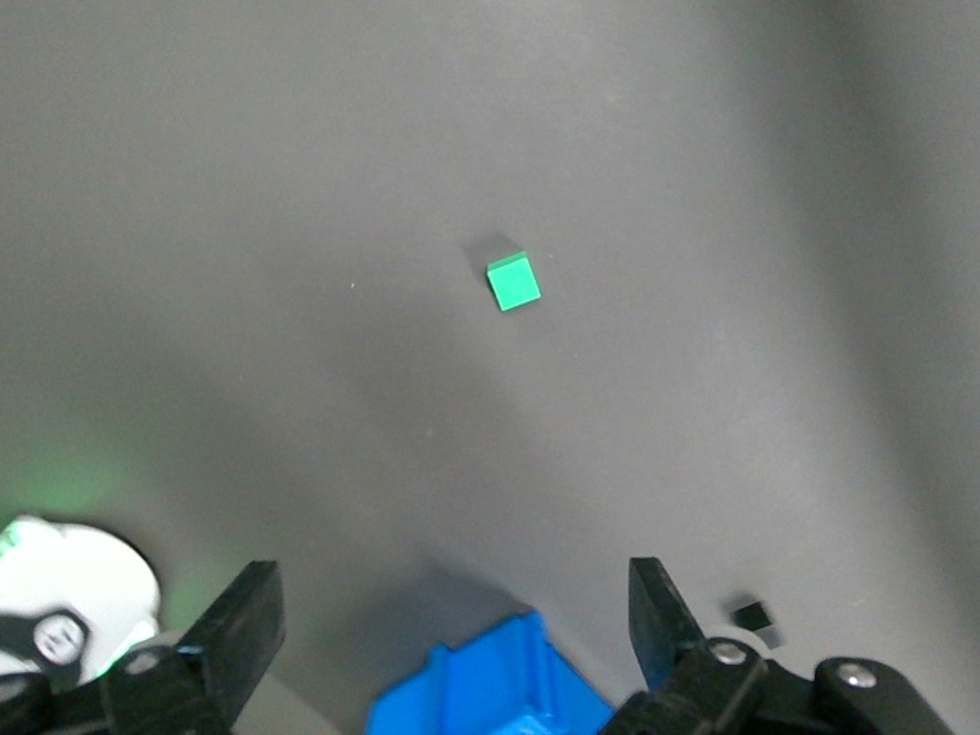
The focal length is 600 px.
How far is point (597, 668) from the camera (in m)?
0.694
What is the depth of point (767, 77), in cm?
47.1
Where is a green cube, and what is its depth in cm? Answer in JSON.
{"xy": [512, 274], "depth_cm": 51.6}
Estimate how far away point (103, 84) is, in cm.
47.2
